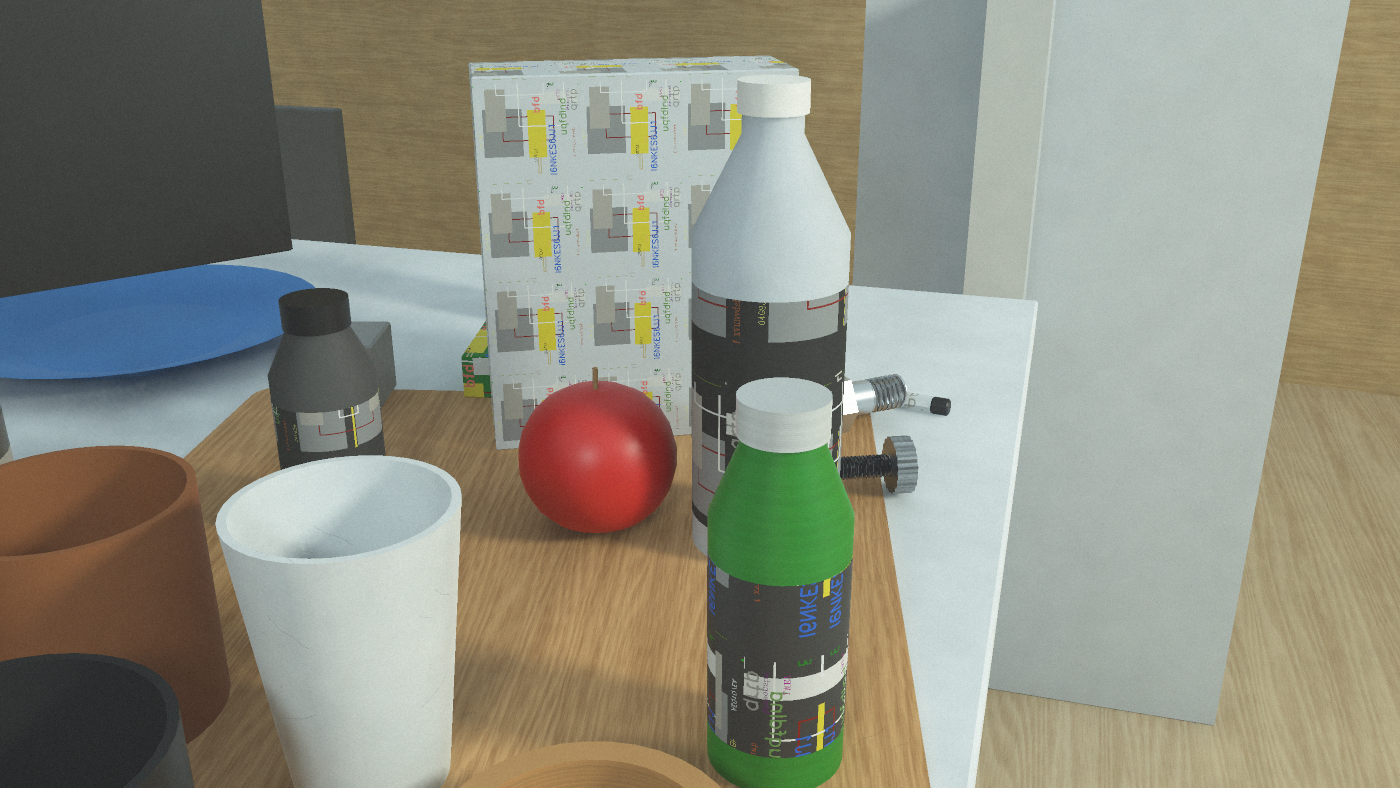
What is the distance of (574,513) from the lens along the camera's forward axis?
1.810ft

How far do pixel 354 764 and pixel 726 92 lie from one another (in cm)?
37.6

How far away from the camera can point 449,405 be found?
727mm

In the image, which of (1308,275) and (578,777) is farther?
(1308,275)

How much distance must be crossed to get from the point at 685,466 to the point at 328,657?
30.4 cm

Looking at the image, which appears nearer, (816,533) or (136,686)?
(136,686)

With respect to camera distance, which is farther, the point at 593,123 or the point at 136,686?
the point at 593,123

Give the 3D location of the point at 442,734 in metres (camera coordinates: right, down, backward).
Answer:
(-0.085, 0.112, -0.406)

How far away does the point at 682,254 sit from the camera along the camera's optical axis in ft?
2.121

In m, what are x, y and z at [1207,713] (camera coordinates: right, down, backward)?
(0.731, 0.460, -1.775)

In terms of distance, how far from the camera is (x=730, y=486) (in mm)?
386

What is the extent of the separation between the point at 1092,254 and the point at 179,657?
4.522ft

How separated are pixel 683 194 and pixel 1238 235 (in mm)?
1127

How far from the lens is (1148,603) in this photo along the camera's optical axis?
5.708 feet

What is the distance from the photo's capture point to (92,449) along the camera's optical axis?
460mm

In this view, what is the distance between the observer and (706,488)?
0.547 metres

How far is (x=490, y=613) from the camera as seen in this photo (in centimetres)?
51.5
